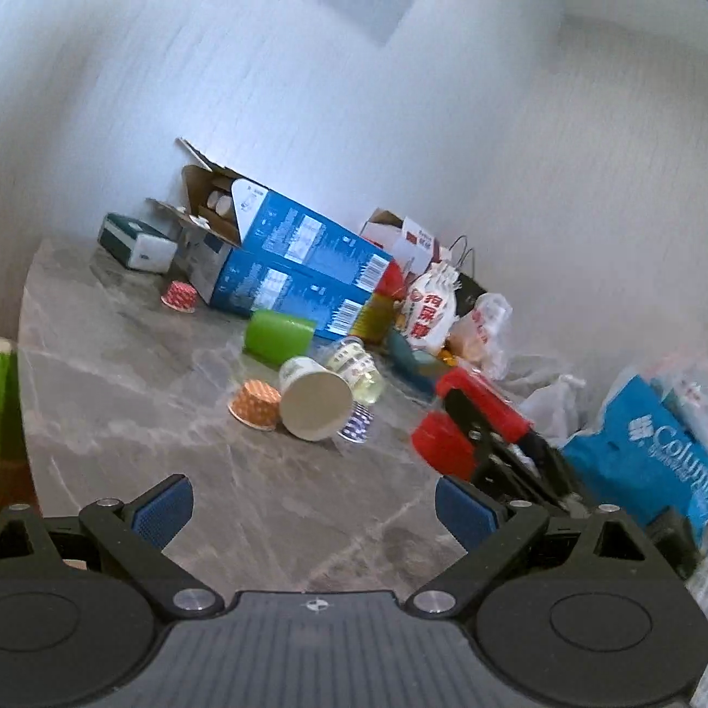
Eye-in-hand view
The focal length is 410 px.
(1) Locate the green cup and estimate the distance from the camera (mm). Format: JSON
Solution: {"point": [278, 335], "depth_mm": 502}
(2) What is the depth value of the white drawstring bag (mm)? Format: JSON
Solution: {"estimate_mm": 736}
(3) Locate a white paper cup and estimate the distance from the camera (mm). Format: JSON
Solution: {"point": [313, 401], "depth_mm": 379}
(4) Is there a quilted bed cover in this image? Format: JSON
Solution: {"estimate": false}
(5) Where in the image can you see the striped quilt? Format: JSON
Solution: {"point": null}
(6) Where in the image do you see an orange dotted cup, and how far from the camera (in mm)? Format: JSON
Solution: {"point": [254, 406], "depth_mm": 361}
